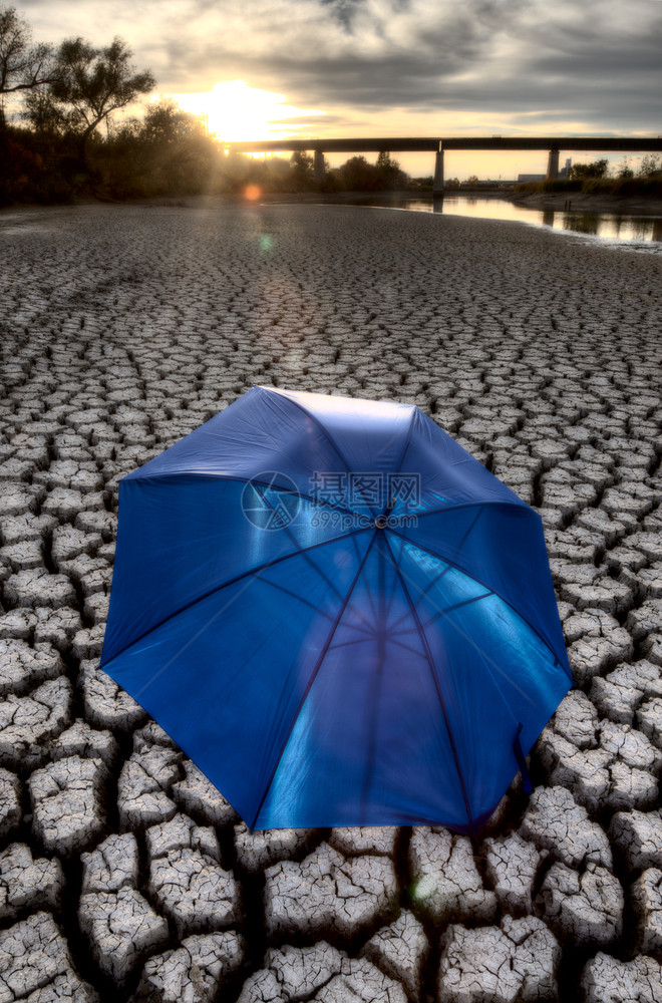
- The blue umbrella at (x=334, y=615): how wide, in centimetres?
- 95.3 centimetres
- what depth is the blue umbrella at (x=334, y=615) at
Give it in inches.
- 57.1 inches
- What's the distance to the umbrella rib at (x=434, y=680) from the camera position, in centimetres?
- 145.5 centimetres
